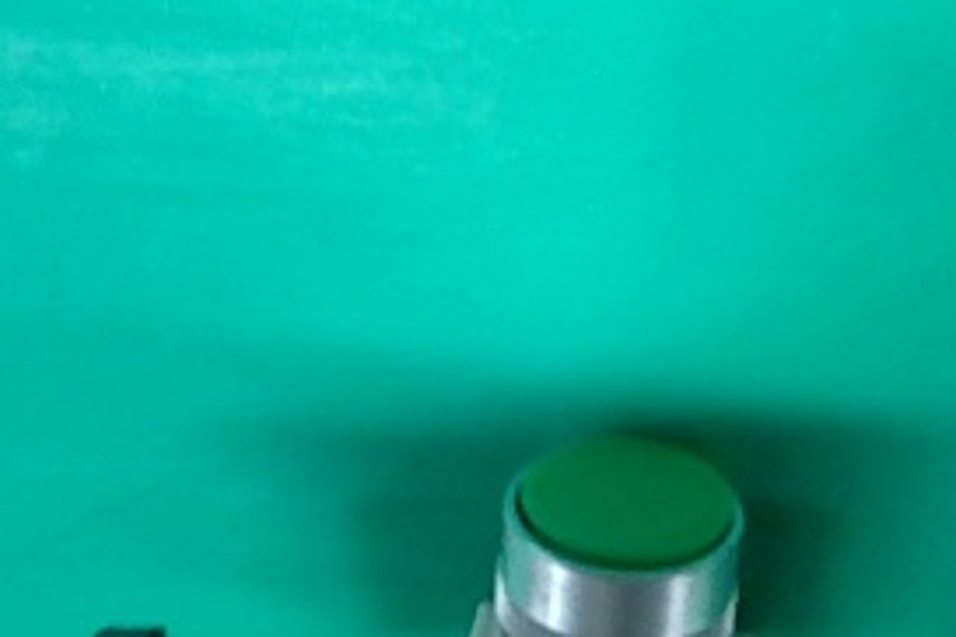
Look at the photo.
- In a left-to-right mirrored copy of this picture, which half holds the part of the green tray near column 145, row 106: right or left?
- right
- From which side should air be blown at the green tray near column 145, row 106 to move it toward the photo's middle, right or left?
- left
